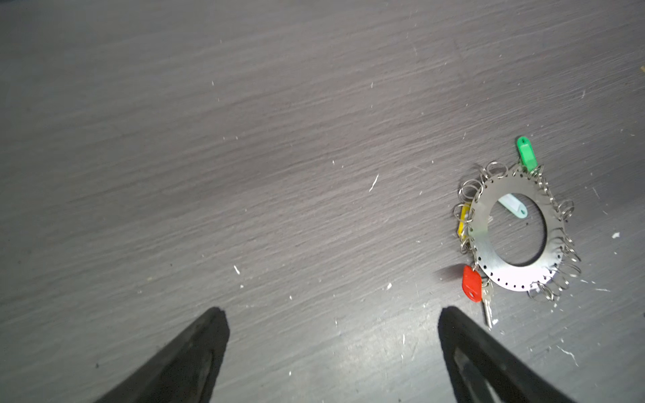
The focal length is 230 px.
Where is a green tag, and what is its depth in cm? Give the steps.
Location: (525, 148)
Opposite edges: (520, 137), (532, 169)
Span in the image = sqrt((532 - 520)^2 + (169 - 137)^2) = 34 px
Actual span ≈ 4.4 cm
Distance from the camera = focal length * actual span / span in the image = 230 * 4.4 / 34 = 29.8 cm
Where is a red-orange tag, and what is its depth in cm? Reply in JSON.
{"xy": [471, 283], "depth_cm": 25.7}
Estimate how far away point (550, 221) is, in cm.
29.8
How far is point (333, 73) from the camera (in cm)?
30.0
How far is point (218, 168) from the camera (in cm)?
26.8
